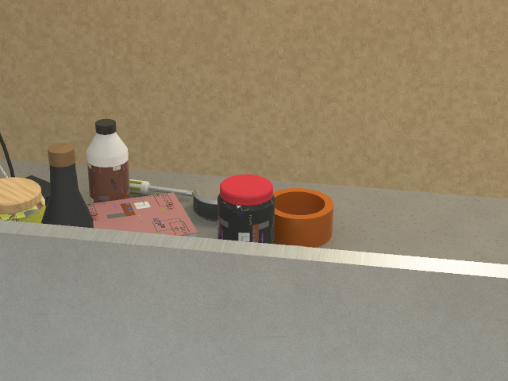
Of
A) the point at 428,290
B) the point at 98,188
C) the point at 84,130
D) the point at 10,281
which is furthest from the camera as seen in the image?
the point at 84,130

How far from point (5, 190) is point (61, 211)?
177 millimetres

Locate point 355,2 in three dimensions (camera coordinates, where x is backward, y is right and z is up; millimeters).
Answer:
(-1666, 180, 331)

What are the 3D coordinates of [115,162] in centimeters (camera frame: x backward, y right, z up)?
(-137.4, -20.1, 4.1)

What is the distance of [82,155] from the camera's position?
6.184ft

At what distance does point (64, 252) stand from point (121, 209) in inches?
24.98

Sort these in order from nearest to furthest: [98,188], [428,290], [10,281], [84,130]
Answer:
[428,290] < [10,281] < [98,188] < [84,130]

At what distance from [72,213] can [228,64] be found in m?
0.739

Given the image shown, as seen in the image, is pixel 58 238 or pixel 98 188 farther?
pixel 98 188

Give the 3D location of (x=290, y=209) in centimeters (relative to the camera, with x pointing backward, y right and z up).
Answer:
(-140.5, 5.5, -2.8)

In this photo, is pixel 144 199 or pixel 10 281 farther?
pixel 144 199

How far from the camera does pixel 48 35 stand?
5.860 ft

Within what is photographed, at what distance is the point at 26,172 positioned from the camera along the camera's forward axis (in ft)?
5.107

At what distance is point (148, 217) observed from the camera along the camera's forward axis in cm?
134.9

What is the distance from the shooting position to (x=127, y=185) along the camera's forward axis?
1.408 m

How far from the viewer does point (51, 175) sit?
1072mm

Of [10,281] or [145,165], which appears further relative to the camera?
[145,165]

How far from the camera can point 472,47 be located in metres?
1.667

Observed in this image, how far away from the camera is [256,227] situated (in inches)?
49.48

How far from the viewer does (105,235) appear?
73.8 centimetres

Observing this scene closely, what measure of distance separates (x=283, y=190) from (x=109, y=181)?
0.257 meters

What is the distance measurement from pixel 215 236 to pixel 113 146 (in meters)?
0.198

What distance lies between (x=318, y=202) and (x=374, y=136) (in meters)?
0.423
